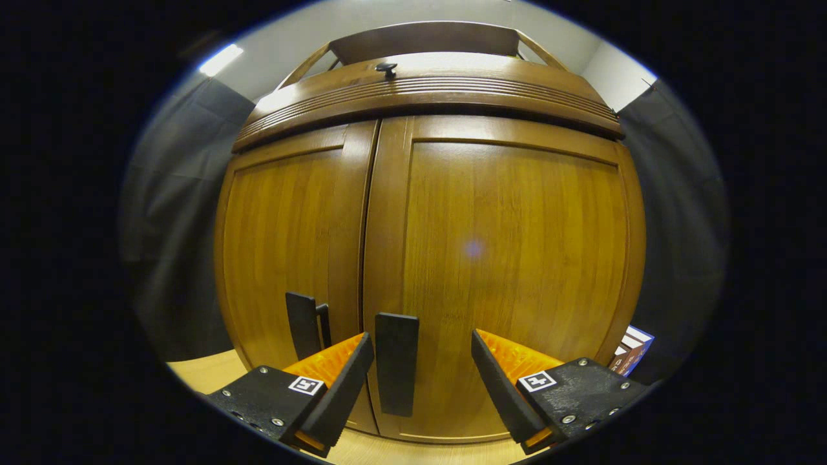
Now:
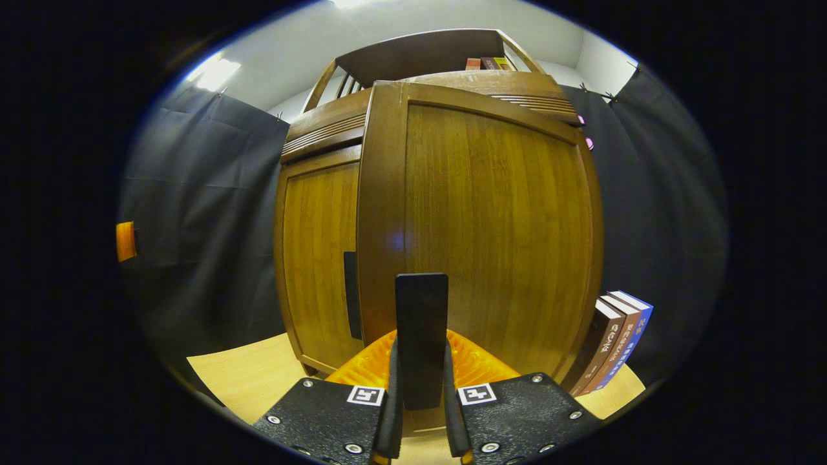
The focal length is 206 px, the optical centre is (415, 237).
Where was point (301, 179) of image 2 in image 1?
[248, 173]
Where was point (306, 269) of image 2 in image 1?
[247, 295]
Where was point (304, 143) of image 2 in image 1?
[262, 126]
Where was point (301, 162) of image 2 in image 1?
[253, 150]
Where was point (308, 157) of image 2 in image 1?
[262, 145]
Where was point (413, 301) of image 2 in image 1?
moved
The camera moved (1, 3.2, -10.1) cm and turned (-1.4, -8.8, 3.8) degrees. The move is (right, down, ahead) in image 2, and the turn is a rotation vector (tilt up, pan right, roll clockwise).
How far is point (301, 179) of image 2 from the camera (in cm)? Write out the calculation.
In image 1: (248, 173)
Lens distortion: too large to triangulate
Estimated depth: about 34.9 cm
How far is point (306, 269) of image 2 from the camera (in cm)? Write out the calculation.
In image 1: (247, 295)
Lens distortion: too large to triangulate
Estimated depth: about 34.2 cm
